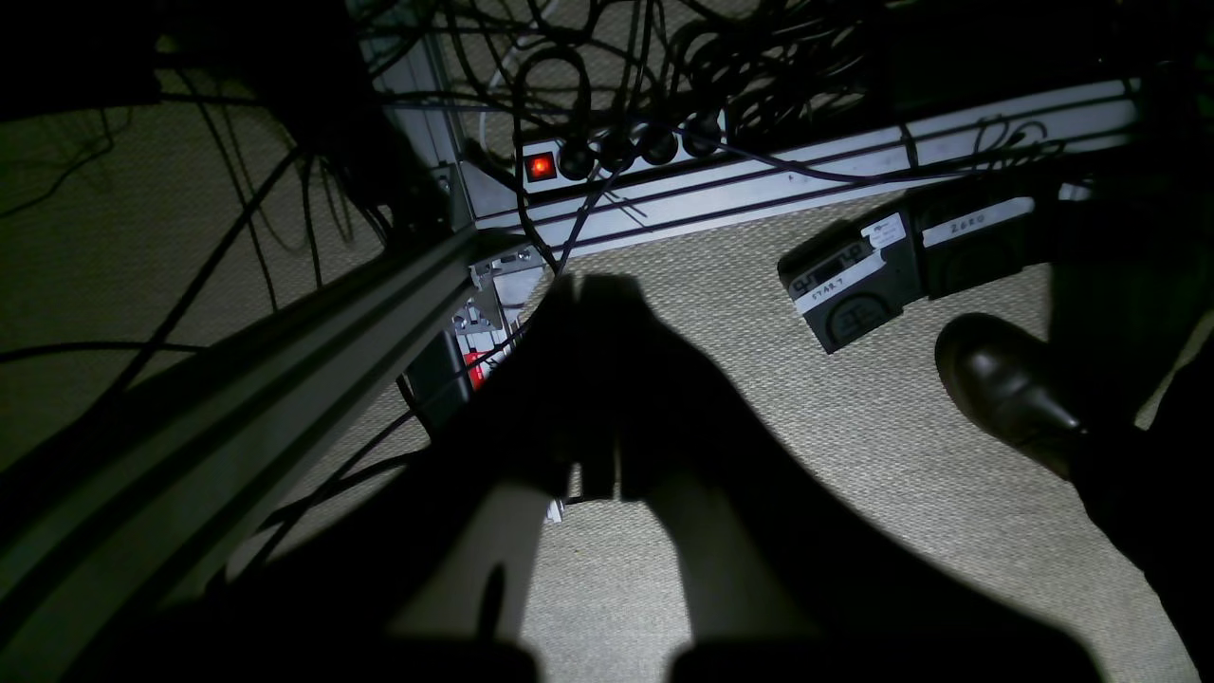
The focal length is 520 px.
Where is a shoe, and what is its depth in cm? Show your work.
Position in the image: (1006, 385)
Endpoints: (988, 434), (1042, 342)
Apparent size = sqrt((1042 - 988)**2 + (434 - 342)**2) = 107 px
Physical size ~ 12.9 cm
Distance = focal length * physical size / apparent size = 520 * 12.9 / 107 = 62.7 cm
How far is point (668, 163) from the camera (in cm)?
52.9
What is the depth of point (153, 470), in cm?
19.1
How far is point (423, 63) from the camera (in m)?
0.532
